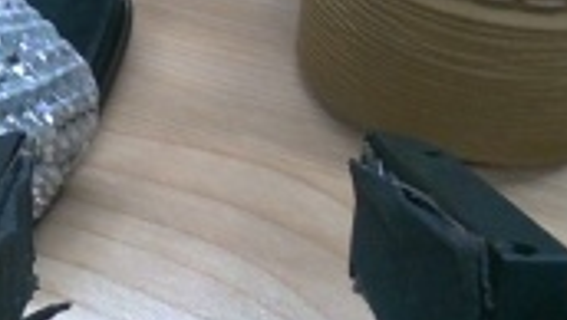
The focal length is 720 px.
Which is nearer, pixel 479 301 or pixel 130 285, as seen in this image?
pixel 479 301

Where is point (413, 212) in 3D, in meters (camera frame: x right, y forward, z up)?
(0.015, 0.089, -0.006)

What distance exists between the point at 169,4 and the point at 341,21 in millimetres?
67

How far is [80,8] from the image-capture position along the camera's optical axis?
0.600ft

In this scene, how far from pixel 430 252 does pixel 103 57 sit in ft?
0.389

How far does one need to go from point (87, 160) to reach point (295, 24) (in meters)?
0.075

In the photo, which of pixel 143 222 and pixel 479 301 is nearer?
pixel 479 301

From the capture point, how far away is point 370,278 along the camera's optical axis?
0.103m

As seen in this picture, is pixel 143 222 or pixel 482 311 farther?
pixel 143 222

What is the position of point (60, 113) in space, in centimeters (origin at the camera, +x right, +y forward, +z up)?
(-4.5, 14.1, 0.9)

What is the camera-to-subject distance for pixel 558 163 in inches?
7.36

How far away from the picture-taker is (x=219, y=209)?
17.3 centimetres

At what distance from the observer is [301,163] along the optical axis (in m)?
0.184

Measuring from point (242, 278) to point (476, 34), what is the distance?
71mm

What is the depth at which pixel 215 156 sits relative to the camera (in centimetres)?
18.3

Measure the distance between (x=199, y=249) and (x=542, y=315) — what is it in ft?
0.329

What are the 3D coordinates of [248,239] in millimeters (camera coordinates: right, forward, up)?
(-9, 169, -18)

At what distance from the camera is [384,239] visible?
0.098 metres

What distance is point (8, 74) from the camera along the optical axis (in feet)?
0.444

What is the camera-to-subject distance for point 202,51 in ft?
0.673

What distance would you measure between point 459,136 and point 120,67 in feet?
0.291
